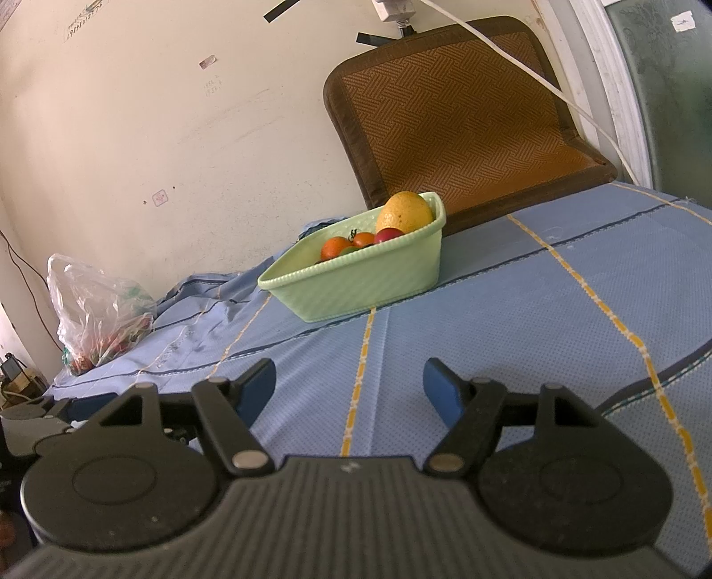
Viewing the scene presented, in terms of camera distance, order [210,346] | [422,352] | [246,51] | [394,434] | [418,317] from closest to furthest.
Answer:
[394,434] → [422,352] → [418,317] → [210,346] → [246,51]

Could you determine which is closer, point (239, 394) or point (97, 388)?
point (239, 394)

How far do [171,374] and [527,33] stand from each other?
2.237 feet

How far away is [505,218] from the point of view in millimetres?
329

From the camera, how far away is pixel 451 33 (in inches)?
14.24

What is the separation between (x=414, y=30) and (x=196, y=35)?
0.357 m

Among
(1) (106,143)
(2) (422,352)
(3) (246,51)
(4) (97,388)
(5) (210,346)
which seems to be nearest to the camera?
(2) (422,352)

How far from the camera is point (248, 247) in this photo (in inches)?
21.76

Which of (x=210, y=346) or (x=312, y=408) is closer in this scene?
(x=312, y=408)

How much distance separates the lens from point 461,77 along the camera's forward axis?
0.387m

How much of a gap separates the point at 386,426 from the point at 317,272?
0.132m

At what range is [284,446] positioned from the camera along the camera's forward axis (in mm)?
164

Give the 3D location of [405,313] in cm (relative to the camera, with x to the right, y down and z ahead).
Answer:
(4.1, 2.1, 24.2)

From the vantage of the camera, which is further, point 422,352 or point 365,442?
point 422,352

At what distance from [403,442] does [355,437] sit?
1.05 inches

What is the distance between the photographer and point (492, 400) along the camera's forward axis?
0.081m

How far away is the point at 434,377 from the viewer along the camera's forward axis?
0.401 ft

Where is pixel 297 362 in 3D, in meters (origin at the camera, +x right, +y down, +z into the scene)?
(-0.039, 0.057, 0.239)

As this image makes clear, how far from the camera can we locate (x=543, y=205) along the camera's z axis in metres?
0.316

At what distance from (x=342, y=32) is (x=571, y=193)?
1.290 feet

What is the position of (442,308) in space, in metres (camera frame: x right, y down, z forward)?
(0.066, 0.016, 0.226)

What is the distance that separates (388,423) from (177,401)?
0.347ft

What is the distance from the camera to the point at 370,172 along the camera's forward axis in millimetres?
468
